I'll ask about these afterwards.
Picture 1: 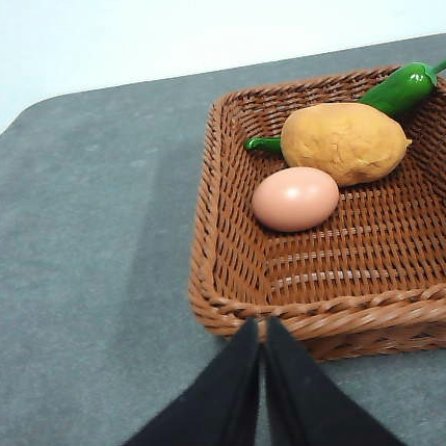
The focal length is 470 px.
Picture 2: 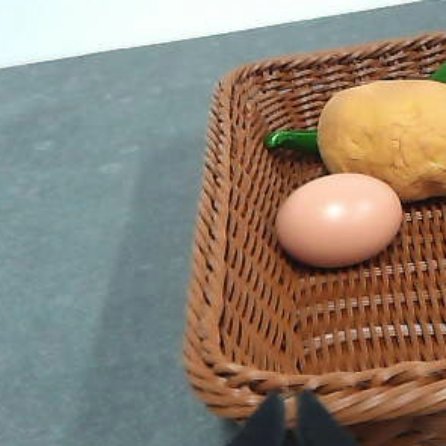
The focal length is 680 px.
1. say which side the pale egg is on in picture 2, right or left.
Right
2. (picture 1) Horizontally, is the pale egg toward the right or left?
Right
